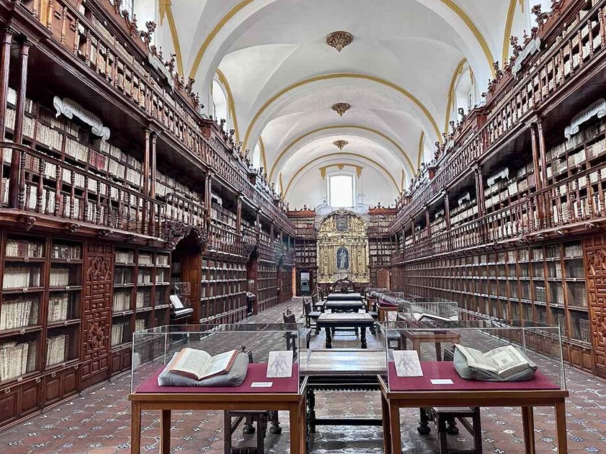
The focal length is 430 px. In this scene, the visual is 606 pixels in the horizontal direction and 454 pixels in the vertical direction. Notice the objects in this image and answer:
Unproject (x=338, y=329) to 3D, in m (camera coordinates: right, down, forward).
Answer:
(0.73, 2.10, 8.91)

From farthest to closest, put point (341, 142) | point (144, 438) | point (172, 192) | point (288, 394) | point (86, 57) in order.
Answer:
1. point (341, 142)
2. point (172, 192)
3. point (86, 57)
4. point (144, 438)
5. point (288, 394)

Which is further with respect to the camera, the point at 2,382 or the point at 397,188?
the point at 397,188

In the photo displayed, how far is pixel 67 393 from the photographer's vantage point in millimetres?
5111

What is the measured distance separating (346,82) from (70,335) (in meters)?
16.7

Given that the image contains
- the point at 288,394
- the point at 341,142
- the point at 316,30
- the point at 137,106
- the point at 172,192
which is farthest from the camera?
the point at 341,142

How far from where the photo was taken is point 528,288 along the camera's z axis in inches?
308

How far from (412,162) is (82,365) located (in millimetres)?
21900

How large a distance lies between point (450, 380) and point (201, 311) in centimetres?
817

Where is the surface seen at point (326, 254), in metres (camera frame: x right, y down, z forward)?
(1.57, 1.78, 28.44)

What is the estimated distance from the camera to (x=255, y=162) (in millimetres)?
23617

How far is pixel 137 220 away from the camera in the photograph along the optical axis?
22.6ft

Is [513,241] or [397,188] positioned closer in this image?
[513,241]

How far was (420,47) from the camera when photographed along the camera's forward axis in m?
15.4

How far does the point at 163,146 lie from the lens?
8.56 meters

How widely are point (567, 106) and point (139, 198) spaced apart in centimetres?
690

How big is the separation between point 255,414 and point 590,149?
672cm

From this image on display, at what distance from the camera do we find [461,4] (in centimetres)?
1193

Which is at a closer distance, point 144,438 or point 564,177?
point 144,438

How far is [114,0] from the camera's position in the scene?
7.91 metres

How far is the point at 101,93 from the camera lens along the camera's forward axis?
606cm

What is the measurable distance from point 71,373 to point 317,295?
10.3 metres

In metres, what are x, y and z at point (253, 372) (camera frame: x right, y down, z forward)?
(-0.32, 0.93, 2.81)
